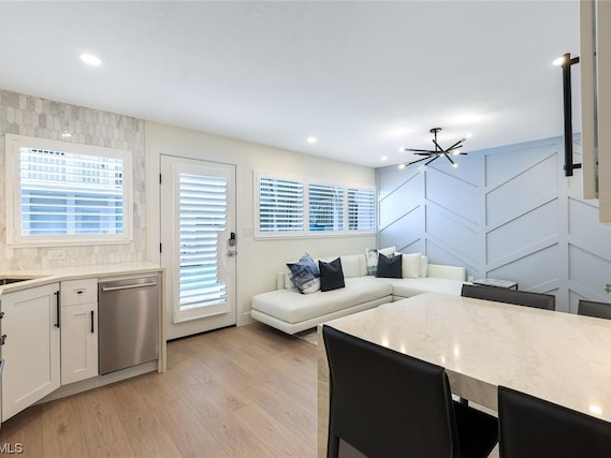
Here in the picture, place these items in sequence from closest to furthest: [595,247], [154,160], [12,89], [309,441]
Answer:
1. [309,441]
2. [12,89]
3. [154,160]
4. [595,247]

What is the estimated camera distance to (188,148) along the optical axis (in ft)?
11.4

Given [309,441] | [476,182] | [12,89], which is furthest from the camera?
[476,182]

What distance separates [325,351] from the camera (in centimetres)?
120

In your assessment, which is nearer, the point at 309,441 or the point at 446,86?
the point at 309,441

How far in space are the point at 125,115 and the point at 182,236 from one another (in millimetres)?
1385

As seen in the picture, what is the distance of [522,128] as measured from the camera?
12.0 ft

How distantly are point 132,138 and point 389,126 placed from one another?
2.83 metres

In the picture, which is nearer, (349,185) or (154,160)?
(154,160)

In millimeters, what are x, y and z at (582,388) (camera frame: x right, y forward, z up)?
(746, 837, -432)

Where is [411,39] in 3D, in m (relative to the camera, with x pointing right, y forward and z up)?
(0.66, 1.91, 1.19)

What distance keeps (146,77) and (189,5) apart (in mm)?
932

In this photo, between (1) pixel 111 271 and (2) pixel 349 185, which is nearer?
(1) pixel 111 271

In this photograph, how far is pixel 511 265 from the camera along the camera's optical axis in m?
4.45

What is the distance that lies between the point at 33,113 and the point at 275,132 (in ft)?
7.59

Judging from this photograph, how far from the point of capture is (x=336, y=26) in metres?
1.77

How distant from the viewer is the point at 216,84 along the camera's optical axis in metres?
2.43

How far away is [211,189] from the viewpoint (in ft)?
11.9

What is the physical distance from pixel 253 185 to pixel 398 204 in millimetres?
2967

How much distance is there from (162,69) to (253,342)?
2785mm

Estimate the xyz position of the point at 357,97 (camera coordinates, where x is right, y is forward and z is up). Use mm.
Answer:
(462, 2733, 1194)

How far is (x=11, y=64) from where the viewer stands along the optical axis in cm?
206

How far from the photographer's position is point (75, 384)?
2335 mm
